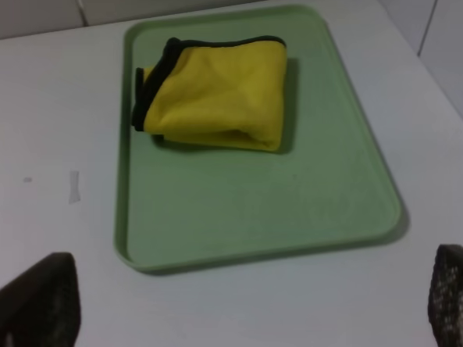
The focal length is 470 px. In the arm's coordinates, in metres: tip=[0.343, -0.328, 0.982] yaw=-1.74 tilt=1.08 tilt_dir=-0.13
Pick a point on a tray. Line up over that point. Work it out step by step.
Tray: at (246, 209)
Going straight down, the gripper lands: below the image
Error right in the image ≈ -0.014 m
Error up in the image ≈ 0.199 m
Image right, in the arm's axes = (cos(yaw), sin(yaw)) = (cos(-1.74), sin(-1.74)) = (-0.168, -0.986)
Image up, in the arm's axes = (-sin(yaw), cos(yaw)) = (0.986, -0.168)
Move = error right * image right + error up * image up = -0.014 * (-0.168, -0.986) + 0.199 * (0.986, -0.168) = (0.199, -0.020) m
Target = tip + move = (0.343, -0.328) + (0.199, -0.020) = (0.542, -0.348) m
Distance to move = sqrt(0.199^2 + (-0.020)^2) = 0.200 m
Lined up already (within 0.02 m)? 0.200 >= 0.02, so no
